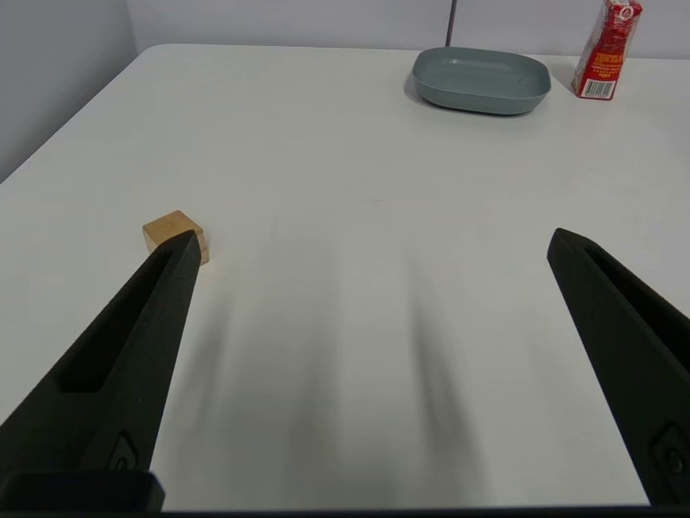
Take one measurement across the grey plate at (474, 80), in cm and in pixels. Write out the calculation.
Actual size ≈ 14.1 cm
Edges: (412, 72), (549, 89)
Size in the image = sqrt((549 - 412)^2 + (89 - 72)^2) = 138 px
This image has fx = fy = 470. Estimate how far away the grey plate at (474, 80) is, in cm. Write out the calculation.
Depth = focal length * actual size / size in the image = 470 * 14.1 / 138 = 48.0 cm
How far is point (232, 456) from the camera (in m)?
0.192
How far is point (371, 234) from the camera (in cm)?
30.5
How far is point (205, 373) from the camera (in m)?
0.222
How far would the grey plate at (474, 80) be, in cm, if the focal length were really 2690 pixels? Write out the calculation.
Depth = focal length * actual size / size in the image = 2690 * 14.1 / 138 = 274.8 cm
